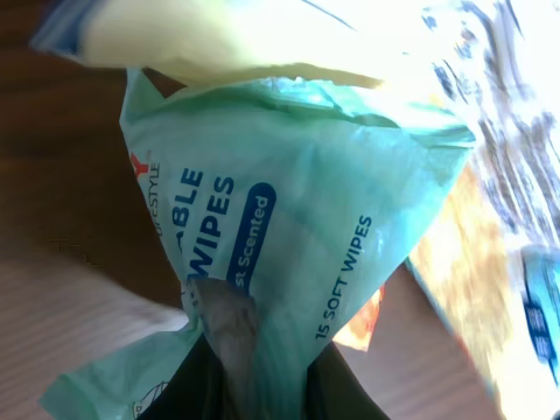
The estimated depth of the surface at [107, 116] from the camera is 13 centimetres.
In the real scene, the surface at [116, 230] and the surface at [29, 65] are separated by 6 centimetres, point to point.
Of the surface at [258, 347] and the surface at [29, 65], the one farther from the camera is the surface at [29, 65].
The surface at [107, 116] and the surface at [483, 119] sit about 15 centimetres from each other.
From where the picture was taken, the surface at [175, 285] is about 14 centimetres away.
